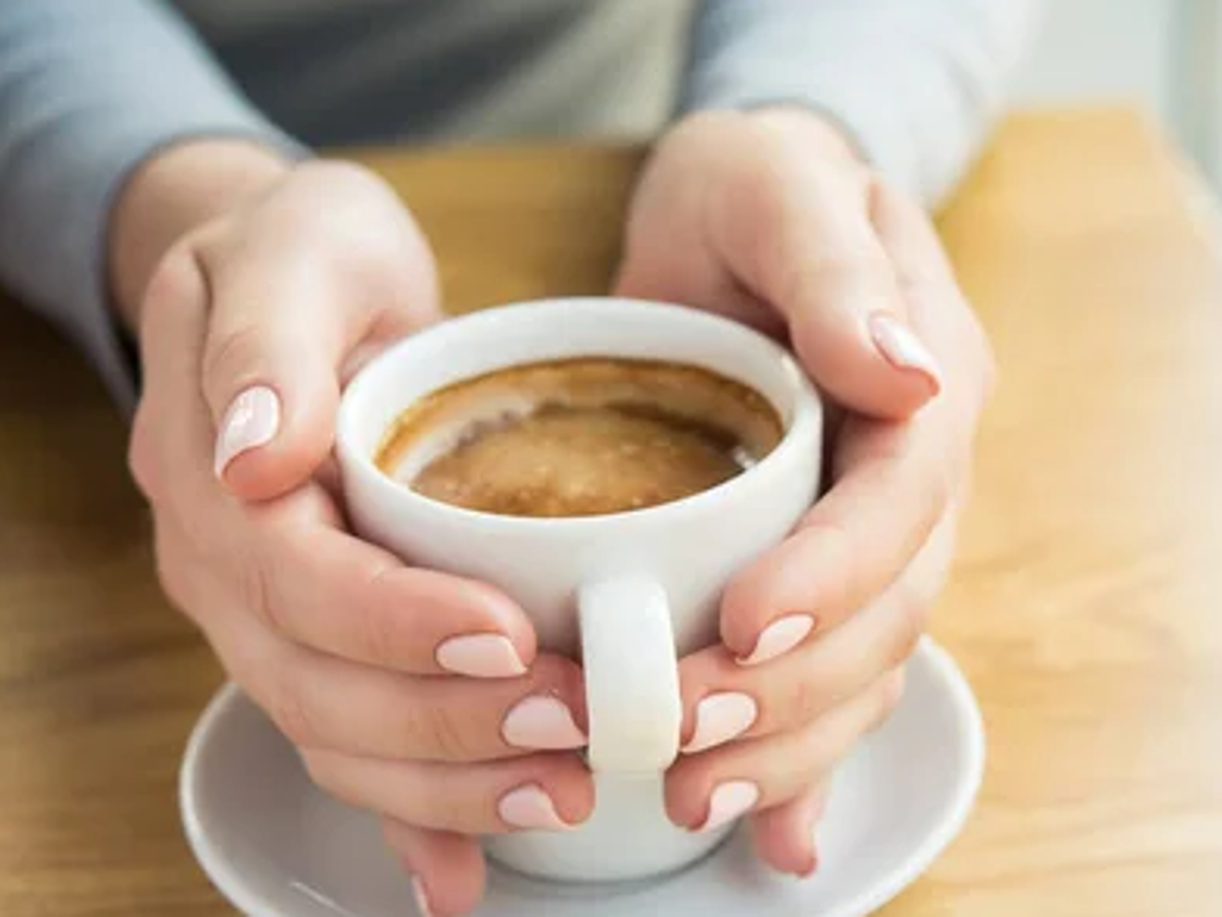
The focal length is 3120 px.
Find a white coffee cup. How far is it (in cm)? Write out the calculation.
Pixel: (593, 556)
Opposite edges: (556, 300), (649, 874)
Size in the image = √((649 − 556)² + (874 − 300)²) = 581 px
True size ≈ 10.4 cm
Distance = focal length × true size / size in the image = 3120 × 10.4 / 581 = 55.8 cm
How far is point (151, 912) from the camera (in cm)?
60.0
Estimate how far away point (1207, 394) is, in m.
0.76
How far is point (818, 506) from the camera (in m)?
0.58
